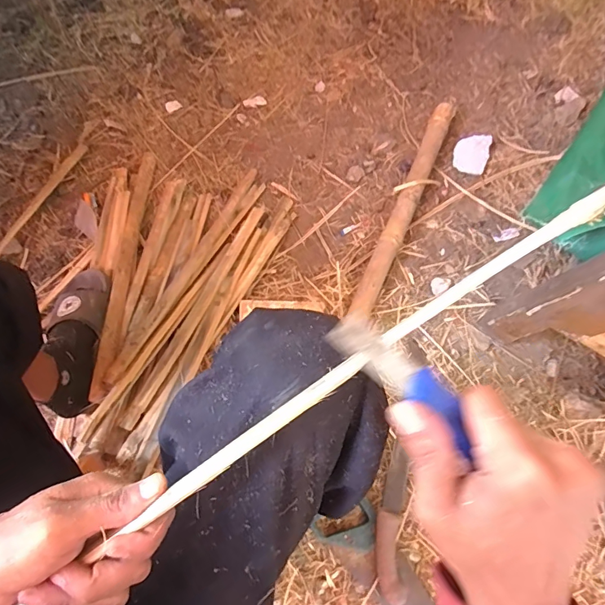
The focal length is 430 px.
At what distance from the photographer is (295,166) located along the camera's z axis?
940 millimetres

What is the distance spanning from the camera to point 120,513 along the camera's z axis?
21.9cm

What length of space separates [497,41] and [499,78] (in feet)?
0.35

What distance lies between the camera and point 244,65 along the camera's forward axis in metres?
1.01

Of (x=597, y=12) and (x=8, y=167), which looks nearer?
(x=8, y=167)

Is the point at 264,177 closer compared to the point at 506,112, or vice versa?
the point at 264,177

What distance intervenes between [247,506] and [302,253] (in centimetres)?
63.3

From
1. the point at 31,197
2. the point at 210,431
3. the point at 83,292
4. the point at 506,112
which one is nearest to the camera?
the point at 210,431

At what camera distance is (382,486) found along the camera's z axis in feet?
2.33

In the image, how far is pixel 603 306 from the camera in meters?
0.61

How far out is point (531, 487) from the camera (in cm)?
19.7

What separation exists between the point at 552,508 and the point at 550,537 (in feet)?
0.05

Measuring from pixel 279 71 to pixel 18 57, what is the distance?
558 mm

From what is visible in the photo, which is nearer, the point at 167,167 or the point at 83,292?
the point at 83,292

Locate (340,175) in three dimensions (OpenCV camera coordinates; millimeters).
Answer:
(73, -258, 944)

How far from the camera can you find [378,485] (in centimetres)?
71.0

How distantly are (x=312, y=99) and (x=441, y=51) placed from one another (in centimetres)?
31.6

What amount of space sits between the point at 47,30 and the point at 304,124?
0.59m

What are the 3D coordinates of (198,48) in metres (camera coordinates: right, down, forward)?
(-0.238, -0.556, 1.008)

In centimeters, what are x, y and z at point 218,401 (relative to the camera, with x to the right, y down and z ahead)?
(-5.5, 6.5, 26.7)

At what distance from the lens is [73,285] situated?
74.5 centimetres

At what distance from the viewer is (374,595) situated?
2.164ft

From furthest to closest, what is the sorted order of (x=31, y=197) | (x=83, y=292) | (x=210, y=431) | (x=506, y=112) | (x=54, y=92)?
(x=506, y=112) > (x=54, y=92) > (x=31, y=197) > (x=83, y=292) > (x=210, y=431)
